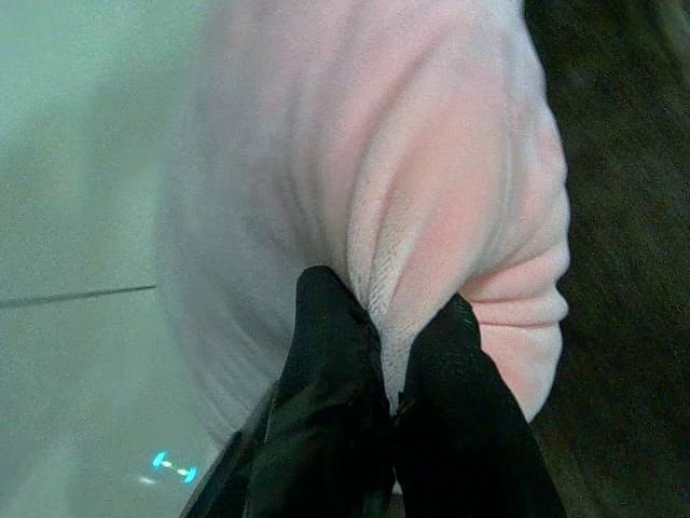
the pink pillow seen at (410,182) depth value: 7.2 cm
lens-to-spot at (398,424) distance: 6.2 cm
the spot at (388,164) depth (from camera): 7.4 cm
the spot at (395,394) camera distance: 6.5 cm
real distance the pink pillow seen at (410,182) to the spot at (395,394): 3.3 cm
